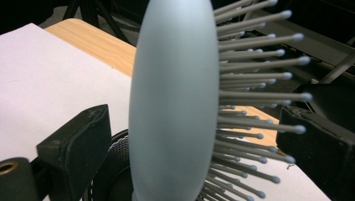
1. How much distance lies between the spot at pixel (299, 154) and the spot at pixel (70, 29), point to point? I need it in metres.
About 0.475m, straight-line.
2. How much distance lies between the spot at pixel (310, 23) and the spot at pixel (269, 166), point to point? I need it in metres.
About 1.552m, straight-line.
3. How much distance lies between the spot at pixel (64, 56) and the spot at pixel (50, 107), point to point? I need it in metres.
About 0.112m, straight-line.
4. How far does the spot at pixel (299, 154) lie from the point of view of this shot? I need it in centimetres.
The camera is 7.8cm from the spot at pixel (299, 154).
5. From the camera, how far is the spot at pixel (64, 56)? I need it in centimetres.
About 32.4cm from the camera.
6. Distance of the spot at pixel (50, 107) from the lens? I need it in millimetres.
Approximately 260mm.
